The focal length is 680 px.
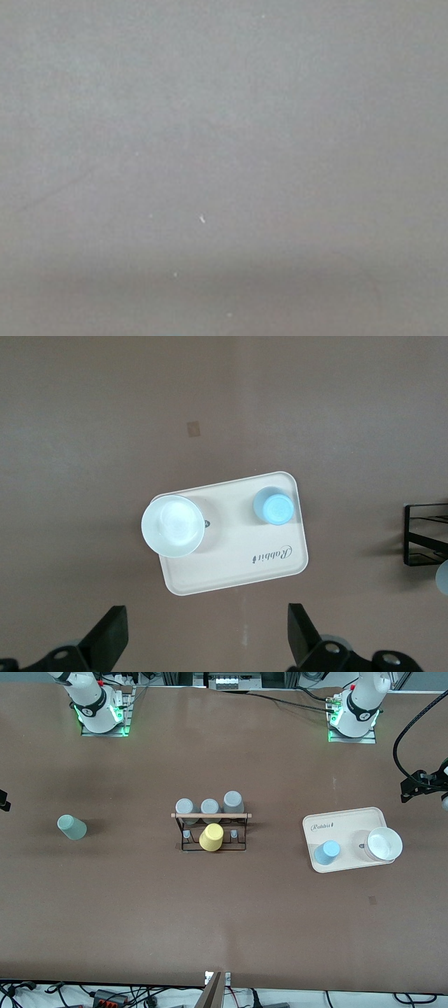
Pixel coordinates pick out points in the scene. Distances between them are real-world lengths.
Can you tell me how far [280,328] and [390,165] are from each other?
154 millimetres

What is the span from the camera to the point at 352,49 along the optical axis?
54.4 centimetres

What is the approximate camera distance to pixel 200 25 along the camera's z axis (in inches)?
21.06

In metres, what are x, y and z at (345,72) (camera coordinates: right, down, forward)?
(0.091, -0.071, 0.544)

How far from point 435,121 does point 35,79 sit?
1.013 feet

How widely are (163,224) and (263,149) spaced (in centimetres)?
9.7

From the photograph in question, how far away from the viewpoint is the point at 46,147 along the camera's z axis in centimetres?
52.6

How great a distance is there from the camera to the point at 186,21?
1.752 ft

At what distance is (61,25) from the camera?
1.728ft

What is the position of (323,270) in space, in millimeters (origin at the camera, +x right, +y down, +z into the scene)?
(78, 82, 544)

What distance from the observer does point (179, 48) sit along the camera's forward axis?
0.534 m

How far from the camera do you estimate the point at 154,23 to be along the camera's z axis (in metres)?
0.532

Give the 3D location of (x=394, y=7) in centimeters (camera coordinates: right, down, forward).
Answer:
(12.6, -11.8, 54.6)

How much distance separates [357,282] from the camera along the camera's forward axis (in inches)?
21.48

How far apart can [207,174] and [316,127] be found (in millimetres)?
91

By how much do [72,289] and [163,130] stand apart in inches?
5.72

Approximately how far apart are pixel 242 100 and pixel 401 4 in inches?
5.44

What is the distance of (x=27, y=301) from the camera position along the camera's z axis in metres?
0.526
